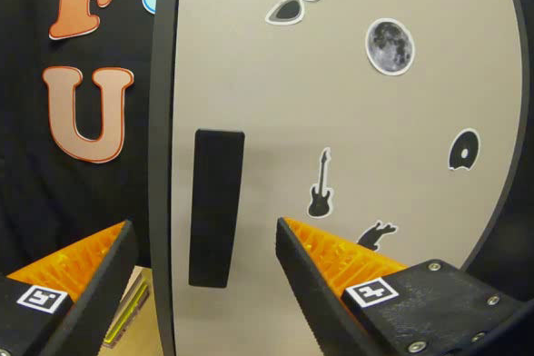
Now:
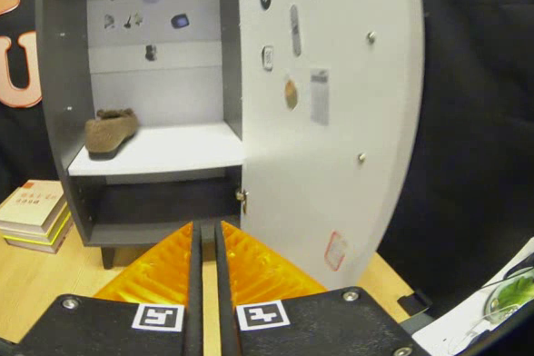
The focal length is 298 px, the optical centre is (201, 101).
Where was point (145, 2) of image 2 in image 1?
hidden
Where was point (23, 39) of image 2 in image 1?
[99, 75]
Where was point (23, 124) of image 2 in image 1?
[85, 180]
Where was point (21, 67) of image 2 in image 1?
[93, 111]
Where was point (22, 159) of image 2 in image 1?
[77, 214]
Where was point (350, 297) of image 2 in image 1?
on the gripper
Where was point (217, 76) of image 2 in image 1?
hidden
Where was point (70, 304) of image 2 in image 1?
on the gripper
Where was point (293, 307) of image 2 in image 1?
on the gripper
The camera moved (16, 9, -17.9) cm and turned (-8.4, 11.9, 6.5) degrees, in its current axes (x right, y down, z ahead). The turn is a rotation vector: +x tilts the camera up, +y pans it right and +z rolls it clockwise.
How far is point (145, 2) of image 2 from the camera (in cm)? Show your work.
Same point in image 1: hidden, so can't triangulate
Depth by eye ≈ 72.1 cm
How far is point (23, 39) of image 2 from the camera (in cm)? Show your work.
Same point in image 1: (99, 75)
Lens distortion: too large to triangulate
Depth by eye ≈ 85.9 cm
